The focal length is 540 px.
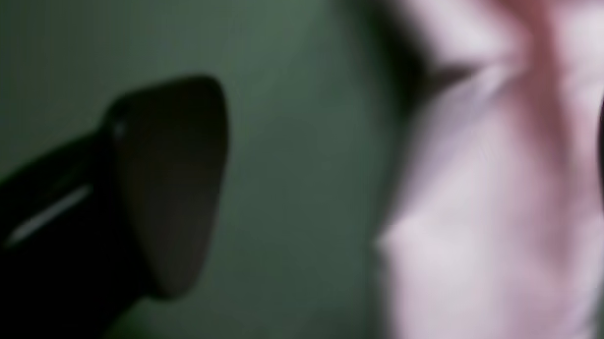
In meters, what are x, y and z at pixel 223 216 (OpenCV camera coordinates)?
(-0.025, 0.016, 0.195)

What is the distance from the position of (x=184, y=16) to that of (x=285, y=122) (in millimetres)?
49

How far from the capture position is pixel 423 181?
0.206 m

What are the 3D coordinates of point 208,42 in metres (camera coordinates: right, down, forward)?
(-0.031, -0.044, 0.193)

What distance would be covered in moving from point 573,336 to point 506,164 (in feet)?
0.271

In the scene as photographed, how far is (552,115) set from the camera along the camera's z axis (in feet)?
0.664

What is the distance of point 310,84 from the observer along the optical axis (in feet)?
0.656

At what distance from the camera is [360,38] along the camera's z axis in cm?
20.2

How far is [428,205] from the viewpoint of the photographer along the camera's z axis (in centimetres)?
20.7

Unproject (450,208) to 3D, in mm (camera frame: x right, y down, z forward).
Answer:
(59, 16, 208)

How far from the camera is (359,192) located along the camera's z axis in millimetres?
204

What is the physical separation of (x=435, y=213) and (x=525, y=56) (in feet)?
0.241

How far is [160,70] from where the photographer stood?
7.51 inches

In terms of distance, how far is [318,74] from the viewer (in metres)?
0.200

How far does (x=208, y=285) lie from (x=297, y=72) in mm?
80

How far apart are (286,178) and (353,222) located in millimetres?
30

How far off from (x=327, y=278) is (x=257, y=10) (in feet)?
0.330

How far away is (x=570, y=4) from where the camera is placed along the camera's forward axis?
0.189 meters
